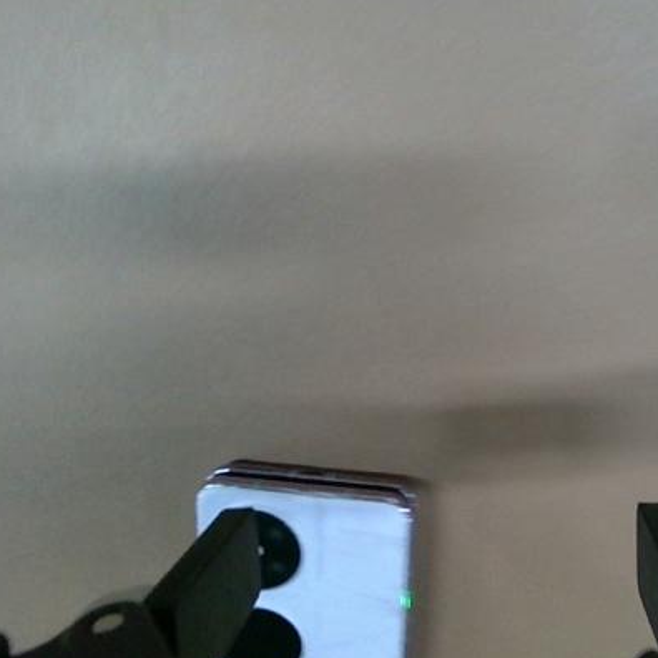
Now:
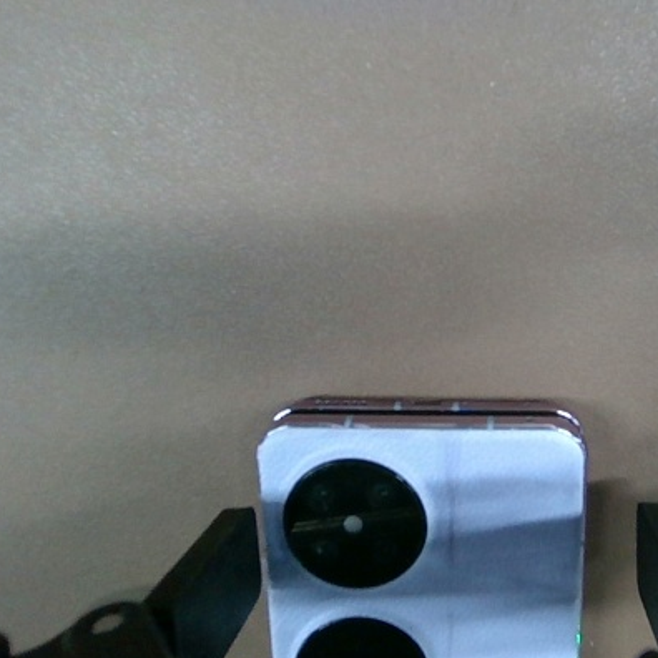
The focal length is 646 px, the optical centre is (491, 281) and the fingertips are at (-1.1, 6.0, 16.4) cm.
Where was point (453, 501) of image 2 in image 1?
[321, 542]
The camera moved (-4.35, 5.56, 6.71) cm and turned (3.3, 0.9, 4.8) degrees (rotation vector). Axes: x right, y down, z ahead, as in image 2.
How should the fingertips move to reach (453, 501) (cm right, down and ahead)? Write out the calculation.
In image 1: (321, 542)
Lens distortion: small
Without the rotation = (321, 542) rotated by (-3.3, -0.9, -4.8) degrees = (330, 602)
Disparity in x = 330 − 453 = -123 px
Pixels from centre = 330 − 491 = -161 px
Depth = (focal length × move right − pixels from centre × move ahead) / disparity = (646 × (-4.35) − (-161) × 6.71) / (-123) = (-2810.1 − (-1080.31)) / (-123) = -1729.79 / (-123) = 14.1 cm
Right of the camera = (x − centre x) × depth / focal length = (453 − 491) × 14.1 / 646 = -0.8 cm
Down from the camera = (y − centre y) × depth / focal length = (501 − 281) × 14.1 / 646 = 4.8 cm
From the fingertips = (right, down, depth) − fingertips = (-0.8, 4.8, 14.1) − (-1.1, 6.0, 16.4) = (0.3, -1.2, -2.3) cm
If I closed now, would that point be between the fingertips? maybe
